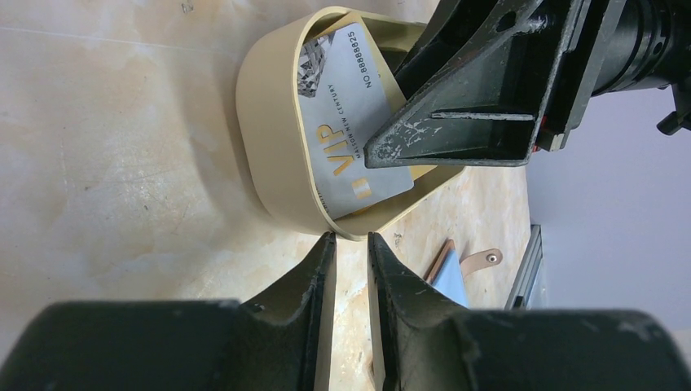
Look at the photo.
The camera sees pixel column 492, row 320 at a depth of 3cm.
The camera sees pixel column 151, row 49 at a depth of 13cm.
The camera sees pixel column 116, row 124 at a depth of 12cm.
